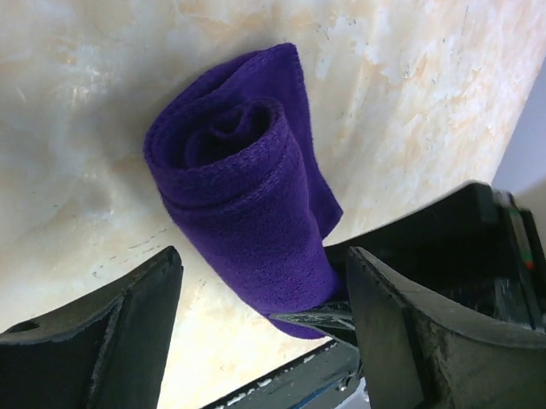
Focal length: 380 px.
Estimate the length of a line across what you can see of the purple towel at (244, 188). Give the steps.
Real size ≈ 11.8 cm
Endpoints: (211, 70), (279, 312)
Size in the image = √((279 - 211)² + (312 - 70)²) = 251 px
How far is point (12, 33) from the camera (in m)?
0.12
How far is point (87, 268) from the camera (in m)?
0.16
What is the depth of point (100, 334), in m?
0.07
